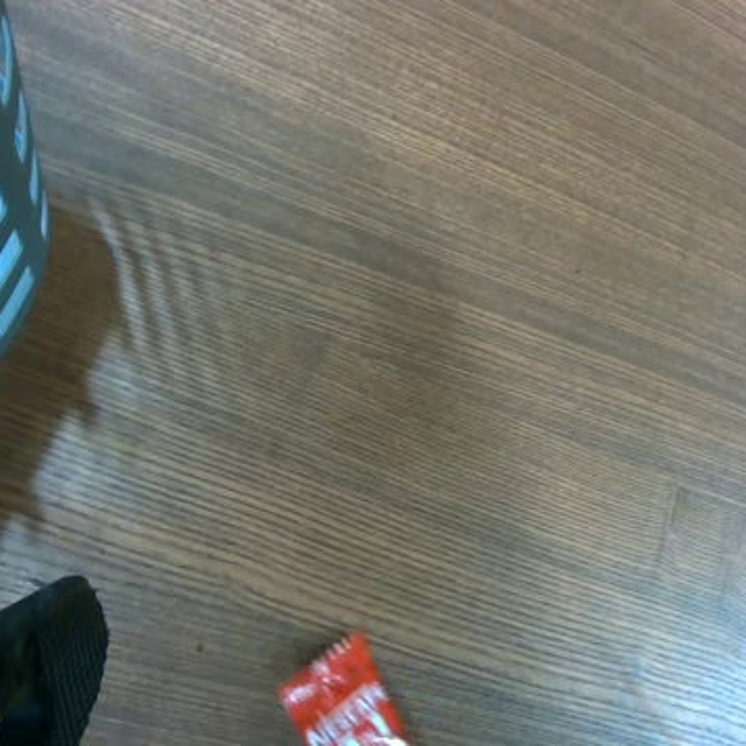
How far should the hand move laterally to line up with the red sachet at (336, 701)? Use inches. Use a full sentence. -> The lateral move that lines the hand up with the red sachet at (336, 701) is 1.4 inches left.
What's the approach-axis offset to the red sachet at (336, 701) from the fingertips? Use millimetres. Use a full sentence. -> Along the gripper's pointing direction, the red sachet at (336, 701) lies ahead of the fingertips by 86 millimetres.
